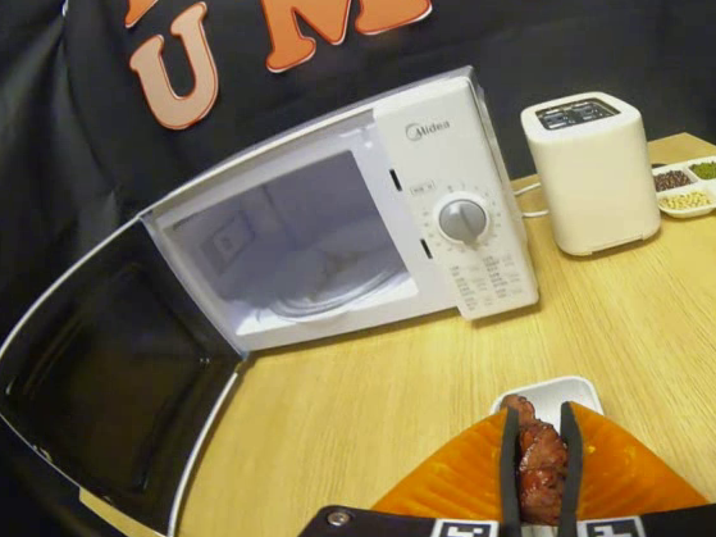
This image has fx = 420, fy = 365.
Query: Which is nearer to the camera, would you say: the surface at (x=699, y=408) or the white toaster-like appliance at (x=591, y=172)?
Result: The surface at (x=699, y=408)
Query: Along the viewing direction, how far away is the white divided tray at (x=714, y=186)? No need to be exact. Spell it out.
Result: Thirty-seven centimetres
Query: How far do you reckon the white divided tray at (x=714, y=186) is from the white microwave at (x=456, y=182)? No need to be exact. Spell it out.
Result: Thirty-six centimetres
Query: Distance from camera: which is greater, the white microwave at (x=456, y=182) or the surface at (x=228, y=173)?
Result: The surface at (x=228, y=173)
Query: What's the camera depth reading for the surface at (x=688, y=112)? No need to be exact. Spell it out.
Result: Fifty-five centimetres
Query: Please estimate how far the surface at (x=699, y=408) lies from the white toaster-like appliance at (x=591, y=172). No need to be exact. Spell it out.
Result: Twenty-seven centimetres
